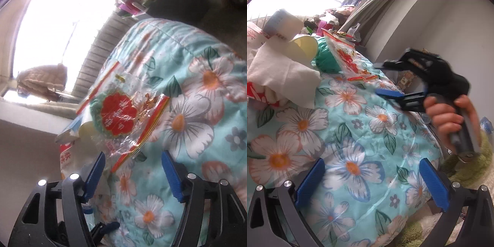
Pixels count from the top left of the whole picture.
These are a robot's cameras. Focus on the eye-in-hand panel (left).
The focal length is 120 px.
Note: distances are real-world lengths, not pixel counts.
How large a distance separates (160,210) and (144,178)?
5.1 cm

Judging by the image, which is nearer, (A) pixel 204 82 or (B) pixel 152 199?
(A) pixel 204 82

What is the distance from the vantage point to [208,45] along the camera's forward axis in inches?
3.70

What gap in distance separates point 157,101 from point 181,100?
1.36 inches

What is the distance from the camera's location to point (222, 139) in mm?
71

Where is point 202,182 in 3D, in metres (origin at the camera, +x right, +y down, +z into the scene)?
(0.052, 0.040, 0.058)

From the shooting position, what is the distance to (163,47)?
0.149m

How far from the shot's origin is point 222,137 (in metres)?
0.072

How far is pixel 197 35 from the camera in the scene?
110mm

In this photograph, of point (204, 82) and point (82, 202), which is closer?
point (82, 202)

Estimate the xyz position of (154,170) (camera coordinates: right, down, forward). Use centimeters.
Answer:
(3.8, 5.9, 13.4)

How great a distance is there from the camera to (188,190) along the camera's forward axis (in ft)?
0.196

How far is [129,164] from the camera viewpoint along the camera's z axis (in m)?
0.178

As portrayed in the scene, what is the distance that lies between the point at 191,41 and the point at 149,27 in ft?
0.518

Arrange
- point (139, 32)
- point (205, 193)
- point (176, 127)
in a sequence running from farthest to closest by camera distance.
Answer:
point (139, 32), point (176, 127), point (205, 193)

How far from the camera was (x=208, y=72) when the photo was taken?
3.45 inches

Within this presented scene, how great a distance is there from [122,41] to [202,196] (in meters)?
0.446

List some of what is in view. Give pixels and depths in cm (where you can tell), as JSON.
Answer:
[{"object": "crinkled clear plastic wrapper", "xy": [125, 121]}, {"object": "floral quilt", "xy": [216, 133], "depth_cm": 7.7}]
